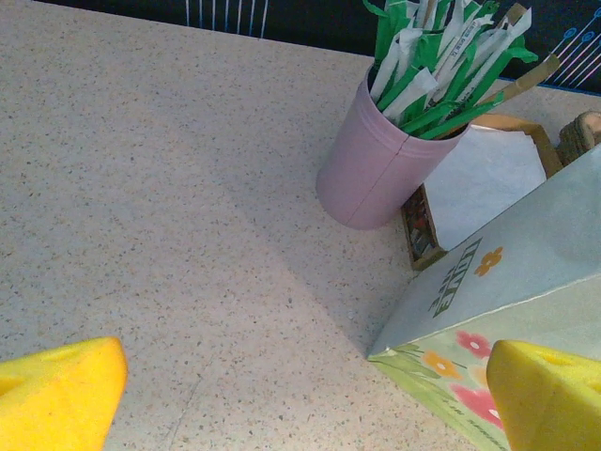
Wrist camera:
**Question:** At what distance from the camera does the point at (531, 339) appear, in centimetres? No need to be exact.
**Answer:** Estimated at 19 cm.

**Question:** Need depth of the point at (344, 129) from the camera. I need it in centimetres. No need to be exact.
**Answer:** Estimated at 35 cm.

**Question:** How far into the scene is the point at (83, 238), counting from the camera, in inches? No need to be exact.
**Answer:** It's roughly 14 in from the lens.

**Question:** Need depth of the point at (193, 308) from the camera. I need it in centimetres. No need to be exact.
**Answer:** The depth is 34 cm.

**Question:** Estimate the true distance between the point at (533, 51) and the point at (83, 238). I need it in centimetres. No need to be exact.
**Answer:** Roughly 75 cm in a straight line.

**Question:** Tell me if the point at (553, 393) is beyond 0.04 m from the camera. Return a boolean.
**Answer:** true

